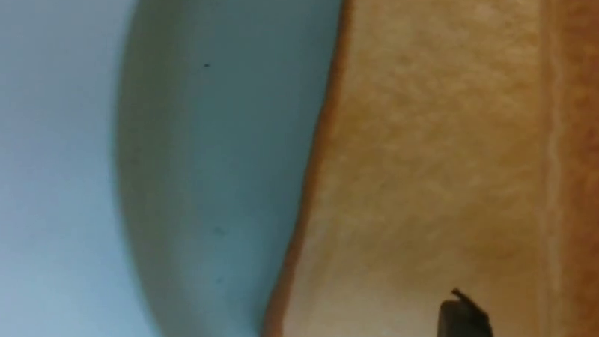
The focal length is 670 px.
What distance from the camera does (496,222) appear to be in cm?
14.8

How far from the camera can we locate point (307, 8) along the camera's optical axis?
15.1 cm

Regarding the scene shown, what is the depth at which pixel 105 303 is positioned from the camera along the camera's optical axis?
5.79 inches

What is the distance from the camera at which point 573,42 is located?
0.084m

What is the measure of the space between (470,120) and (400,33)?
25mm

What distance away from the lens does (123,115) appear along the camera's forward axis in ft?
0.482

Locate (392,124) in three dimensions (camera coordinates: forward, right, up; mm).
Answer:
(146, 20, 10)

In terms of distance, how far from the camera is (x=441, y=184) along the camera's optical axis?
0.482 feet

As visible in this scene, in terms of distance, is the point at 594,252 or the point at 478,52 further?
the point at 478,52

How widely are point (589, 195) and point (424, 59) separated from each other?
2.80 inches

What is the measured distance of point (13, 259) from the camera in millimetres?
143

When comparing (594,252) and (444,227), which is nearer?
(594,252)

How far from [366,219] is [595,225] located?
0.218ft

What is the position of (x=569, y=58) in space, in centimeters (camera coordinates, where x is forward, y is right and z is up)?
(8.4, 3.4, 1.4)

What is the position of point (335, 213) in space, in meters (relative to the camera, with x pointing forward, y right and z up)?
(0.144, 0.008, -0.010)

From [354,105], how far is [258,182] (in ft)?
0.087

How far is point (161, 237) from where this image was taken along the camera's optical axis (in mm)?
146

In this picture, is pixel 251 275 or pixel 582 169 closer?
pixel 582 169

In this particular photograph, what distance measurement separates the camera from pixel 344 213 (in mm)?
144
